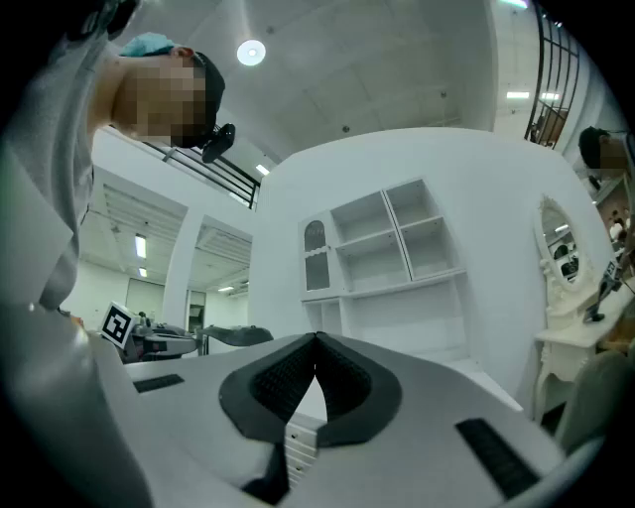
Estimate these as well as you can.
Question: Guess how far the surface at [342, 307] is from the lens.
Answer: Around 87 cm.

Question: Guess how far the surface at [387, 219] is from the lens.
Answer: Around 108 cm.

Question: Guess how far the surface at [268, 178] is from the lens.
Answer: Around 256 cm.

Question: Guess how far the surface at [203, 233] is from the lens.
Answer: Around 204 cm.

